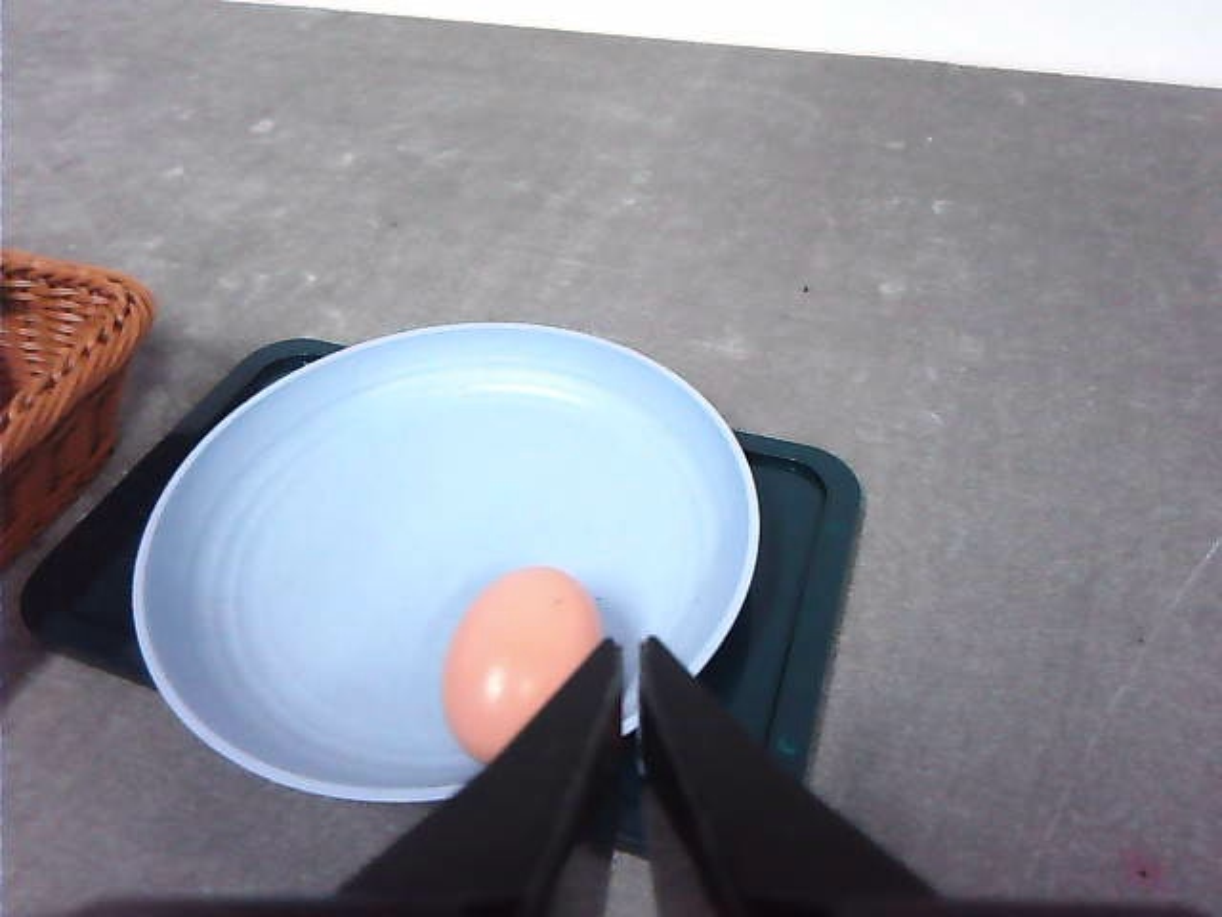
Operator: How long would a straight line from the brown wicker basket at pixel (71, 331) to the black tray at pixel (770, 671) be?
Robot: ~30.2 cm.
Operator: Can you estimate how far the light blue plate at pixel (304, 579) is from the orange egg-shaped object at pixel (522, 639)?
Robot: ~10.4 cm.
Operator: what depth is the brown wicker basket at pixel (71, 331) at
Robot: ~34.7 cm.
